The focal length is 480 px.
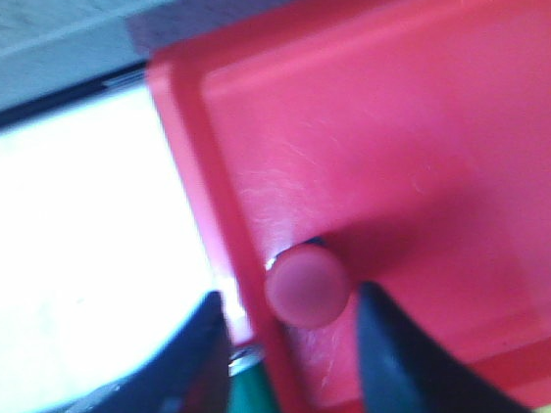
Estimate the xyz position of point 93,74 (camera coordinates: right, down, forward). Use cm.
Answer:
(-10.1, -7.3, 27.0)

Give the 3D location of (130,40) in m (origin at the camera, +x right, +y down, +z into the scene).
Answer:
(-0.069, -0.080, 0.233)

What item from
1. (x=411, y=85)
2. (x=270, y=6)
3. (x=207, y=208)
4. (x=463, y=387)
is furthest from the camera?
(x=411, y=85)

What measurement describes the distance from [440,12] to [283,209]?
0.498ft

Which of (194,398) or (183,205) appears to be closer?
(194,398)

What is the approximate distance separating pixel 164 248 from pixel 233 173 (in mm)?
63

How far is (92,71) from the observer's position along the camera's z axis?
262 millimetres

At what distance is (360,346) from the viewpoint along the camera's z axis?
10.7 centimetres

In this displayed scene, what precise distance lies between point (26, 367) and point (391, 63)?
287 millimetres

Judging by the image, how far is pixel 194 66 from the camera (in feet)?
0.918

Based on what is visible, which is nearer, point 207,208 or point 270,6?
point 270,6

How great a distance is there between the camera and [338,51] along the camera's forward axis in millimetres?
290

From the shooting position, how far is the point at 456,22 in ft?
0.939

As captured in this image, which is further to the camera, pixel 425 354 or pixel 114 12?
pixel 114 12

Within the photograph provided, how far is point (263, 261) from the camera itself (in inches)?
11.45

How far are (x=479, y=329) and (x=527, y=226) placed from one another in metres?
0.066

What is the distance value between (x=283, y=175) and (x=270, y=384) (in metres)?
0.120

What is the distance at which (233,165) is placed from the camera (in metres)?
0.294

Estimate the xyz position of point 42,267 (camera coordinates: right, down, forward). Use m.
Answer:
(-0.142, 0.037, 0.303)

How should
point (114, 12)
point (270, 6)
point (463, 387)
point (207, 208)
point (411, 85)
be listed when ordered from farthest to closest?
point (411, 85) → point (207, 208) → point (270, 6) → point (114, 12) → point (463, 387)

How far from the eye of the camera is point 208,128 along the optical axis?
288mm

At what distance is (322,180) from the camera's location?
0.291 metres

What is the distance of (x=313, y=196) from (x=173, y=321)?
11.4 centimetres
